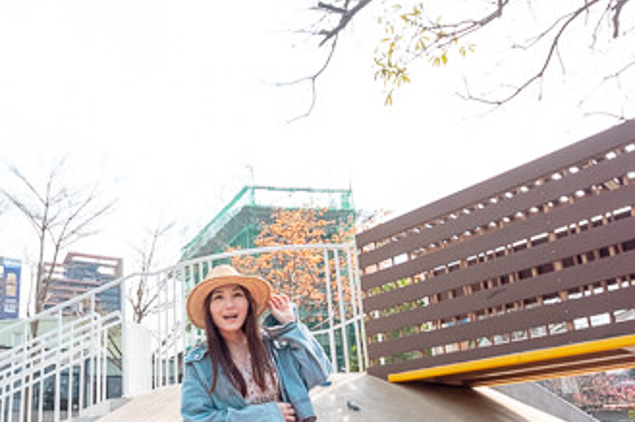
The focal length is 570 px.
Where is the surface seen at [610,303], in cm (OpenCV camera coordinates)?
(207, 73, 434)

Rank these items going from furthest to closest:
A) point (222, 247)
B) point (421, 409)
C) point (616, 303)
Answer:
point (222, 247)
point (421, 409)
point (616, 303)

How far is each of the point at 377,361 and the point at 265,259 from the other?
8800 mm

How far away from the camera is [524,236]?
4.97 m

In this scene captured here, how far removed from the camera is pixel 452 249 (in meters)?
5.44

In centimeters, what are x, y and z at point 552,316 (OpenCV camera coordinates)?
(178, 88, 458)

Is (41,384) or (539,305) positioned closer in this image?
(539,305)

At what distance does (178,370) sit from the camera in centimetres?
721

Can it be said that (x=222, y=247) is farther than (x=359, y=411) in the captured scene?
Yes

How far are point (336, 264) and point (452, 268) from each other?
1673mm

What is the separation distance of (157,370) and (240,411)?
5536 mm

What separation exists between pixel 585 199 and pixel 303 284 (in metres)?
8.76

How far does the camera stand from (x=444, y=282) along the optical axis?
213 inches

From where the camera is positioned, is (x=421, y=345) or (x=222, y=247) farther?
(x=222, y=247)

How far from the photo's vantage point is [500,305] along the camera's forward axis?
16.1ft

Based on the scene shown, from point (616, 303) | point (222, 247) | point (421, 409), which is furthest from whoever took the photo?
point (222, 247)

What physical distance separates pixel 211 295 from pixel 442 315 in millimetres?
3264

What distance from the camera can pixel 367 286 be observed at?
601 cm

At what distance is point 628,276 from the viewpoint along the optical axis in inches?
171

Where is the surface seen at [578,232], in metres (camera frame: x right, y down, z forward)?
(1.95, 0.24, 4.69)

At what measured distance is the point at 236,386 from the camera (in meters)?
2.32

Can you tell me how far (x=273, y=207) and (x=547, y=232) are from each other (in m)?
19.7

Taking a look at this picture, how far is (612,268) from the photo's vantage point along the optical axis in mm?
4402
